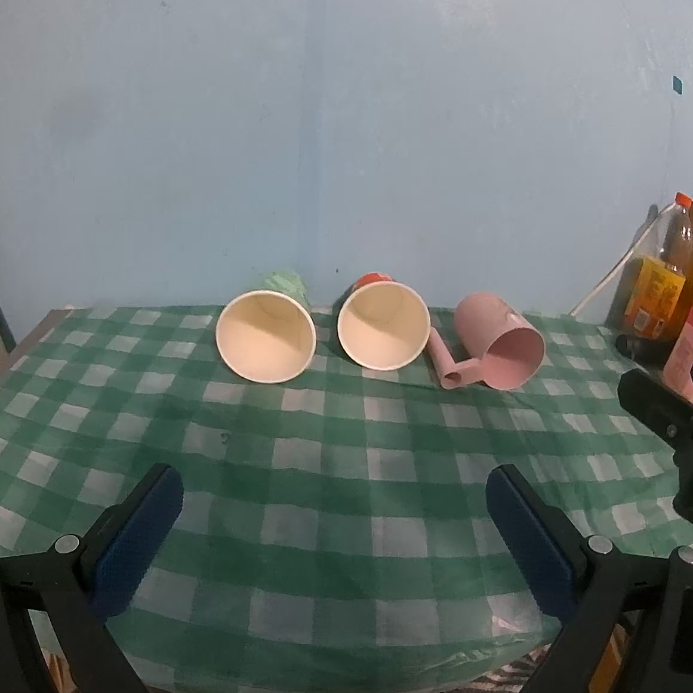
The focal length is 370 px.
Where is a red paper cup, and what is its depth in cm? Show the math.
Pixel: (383, 325)
Opposite edges: (365, 368), (402, 284)
Span in pixels = sqrt((402 - 365)^2 + (368 - 284)^2) = 92 px
Actual span ≈ 8.9 cm
Distance = focal length * actual span / span in pixels = 370 * 8.9 / 92 = 35.8 cm
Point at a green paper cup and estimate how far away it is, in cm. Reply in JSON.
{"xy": [267, 335], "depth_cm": 36.4}
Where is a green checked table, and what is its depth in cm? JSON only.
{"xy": [335, 493], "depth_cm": 23.5}
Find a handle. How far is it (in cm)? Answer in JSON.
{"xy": [443, 362], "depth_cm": 34.5}
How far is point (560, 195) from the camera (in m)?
0.383
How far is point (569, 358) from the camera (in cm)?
40.5
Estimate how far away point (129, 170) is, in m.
0.337
